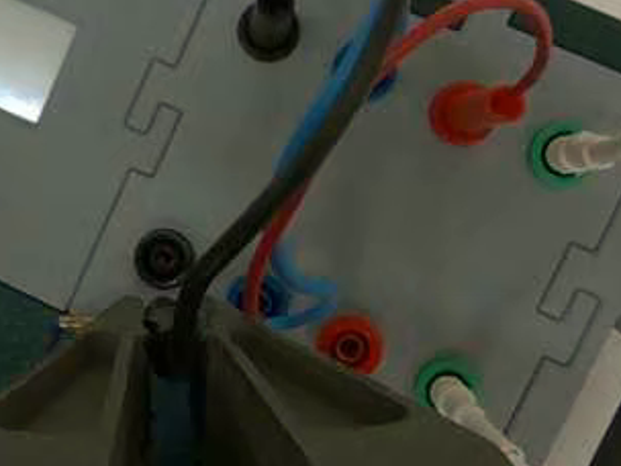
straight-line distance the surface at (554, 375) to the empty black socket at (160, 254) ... 0.089 meters.
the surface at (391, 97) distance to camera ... 0.199 meters.
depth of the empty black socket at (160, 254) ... 0.196 meters.
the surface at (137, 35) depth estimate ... 0.193 meters.
